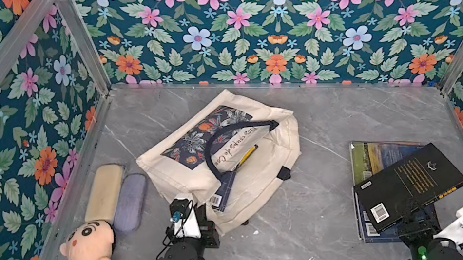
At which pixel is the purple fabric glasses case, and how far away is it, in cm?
(132, 189), 94.7 cm
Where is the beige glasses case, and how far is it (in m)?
(102, 201), 0.913 m
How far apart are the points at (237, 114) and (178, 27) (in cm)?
34.4
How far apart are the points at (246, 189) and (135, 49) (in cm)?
57.8
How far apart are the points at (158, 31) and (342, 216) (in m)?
0.76
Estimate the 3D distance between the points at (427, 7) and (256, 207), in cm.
75.4
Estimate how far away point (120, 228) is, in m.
0.89
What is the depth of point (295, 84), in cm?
126.9
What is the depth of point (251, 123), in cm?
93.4
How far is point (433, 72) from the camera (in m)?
1.23
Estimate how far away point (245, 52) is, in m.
1.16
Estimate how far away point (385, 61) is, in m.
1.19
